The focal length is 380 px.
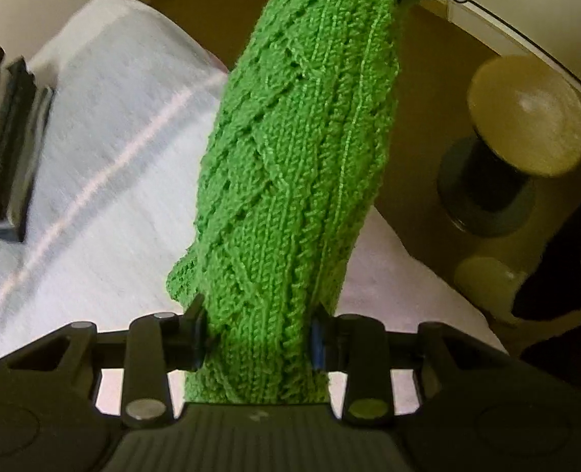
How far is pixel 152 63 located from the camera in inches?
21.81

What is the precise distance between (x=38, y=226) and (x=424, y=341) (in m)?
0.63

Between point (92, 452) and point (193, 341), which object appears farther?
point (193, 341)

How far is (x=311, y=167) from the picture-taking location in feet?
0.39

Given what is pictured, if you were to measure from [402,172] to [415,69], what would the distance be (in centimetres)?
38.5

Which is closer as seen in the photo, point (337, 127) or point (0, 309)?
point (337, 127)

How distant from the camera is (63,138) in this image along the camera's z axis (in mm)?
560

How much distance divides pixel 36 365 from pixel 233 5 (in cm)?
161.7

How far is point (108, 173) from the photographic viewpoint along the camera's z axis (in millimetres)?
513

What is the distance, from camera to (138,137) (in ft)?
1.69

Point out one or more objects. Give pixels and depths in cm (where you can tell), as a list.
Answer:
- green cable-knit sweater [299, 150]
- bed [105, 99]: 55.7 cm

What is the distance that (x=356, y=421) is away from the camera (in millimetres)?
63

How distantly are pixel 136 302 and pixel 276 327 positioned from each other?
389 mm

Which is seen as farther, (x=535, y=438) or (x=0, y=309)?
(x=0, y=309)

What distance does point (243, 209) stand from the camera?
12.3cm

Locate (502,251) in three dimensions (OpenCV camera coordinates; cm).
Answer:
(60.3, 4.7, 96.5)

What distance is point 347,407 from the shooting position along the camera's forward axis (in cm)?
6.7

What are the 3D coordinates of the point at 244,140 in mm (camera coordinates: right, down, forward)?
(-16, -33, 128)
